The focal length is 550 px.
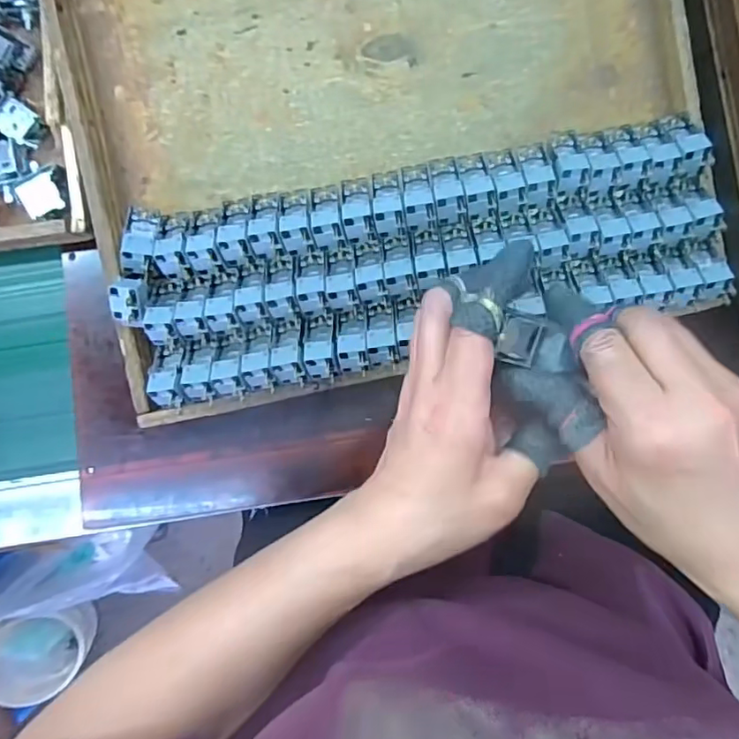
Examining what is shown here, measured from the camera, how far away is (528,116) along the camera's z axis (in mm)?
439

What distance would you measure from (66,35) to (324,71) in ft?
0.67

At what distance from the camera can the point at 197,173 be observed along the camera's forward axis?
0.47 meters

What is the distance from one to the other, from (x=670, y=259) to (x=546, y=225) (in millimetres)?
105

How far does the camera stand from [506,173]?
41.6 centimetres

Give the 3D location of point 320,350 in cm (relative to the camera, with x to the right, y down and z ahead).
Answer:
(-3.6, -1.7, 43.5)

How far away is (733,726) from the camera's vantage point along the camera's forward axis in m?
0.22

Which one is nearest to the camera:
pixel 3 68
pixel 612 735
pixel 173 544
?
pixel 612 735

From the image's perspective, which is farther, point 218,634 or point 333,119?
point 333,119

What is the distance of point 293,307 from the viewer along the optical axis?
43.6 cm

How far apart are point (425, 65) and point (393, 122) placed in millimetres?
54

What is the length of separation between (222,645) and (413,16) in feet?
1.51

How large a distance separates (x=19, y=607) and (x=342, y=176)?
736mm

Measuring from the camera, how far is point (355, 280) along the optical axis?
423mm

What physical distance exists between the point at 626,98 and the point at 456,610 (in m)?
0.41

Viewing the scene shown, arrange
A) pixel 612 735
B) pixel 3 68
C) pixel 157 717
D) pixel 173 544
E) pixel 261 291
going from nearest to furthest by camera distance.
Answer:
pixel 612 735
pixel 157 717
pixel 261 291
pixel 3 68
pixel 173 544

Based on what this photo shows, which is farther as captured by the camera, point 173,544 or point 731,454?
point 173,544

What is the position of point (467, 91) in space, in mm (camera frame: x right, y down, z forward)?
(84, -236, 442)

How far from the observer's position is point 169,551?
1210mm

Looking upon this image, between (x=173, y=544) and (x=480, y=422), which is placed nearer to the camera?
(x=480, y=422)

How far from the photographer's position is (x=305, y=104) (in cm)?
45.7

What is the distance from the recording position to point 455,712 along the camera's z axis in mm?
227

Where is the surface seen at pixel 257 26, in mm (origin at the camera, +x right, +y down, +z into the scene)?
(-91, -286, 449)
